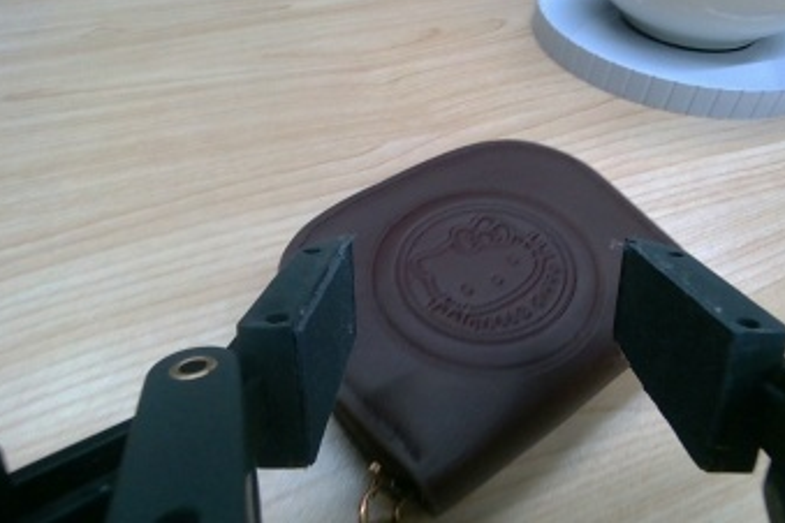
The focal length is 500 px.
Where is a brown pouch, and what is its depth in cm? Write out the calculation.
Location: (489, 230)
Endpoints: (387, 180), (569, 414)
Apparent size = sqrt((569 - 387)**2 + (414 - 180)**2) = 296 px
True size ~ 8.7 cm
Depth = focal length * true size / apparent size = 500 * 8.7 / 296 = 14.7 cm
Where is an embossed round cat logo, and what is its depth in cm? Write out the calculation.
Location: (482, 260)
Endpoints: (397, 273), (573, 273)
Apparent size = 573 - 397 = 176 px
True size ~ 4.8 cm
Depth = focal length * true size / apparent size = 500 * 4.8 / 176 = 13.6 cm
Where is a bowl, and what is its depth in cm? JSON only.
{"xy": [709, 8], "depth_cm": 22.3}
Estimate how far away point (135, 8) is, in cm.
29.6
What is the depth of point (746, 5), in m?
0.22
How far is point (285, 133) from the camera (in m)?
0.22
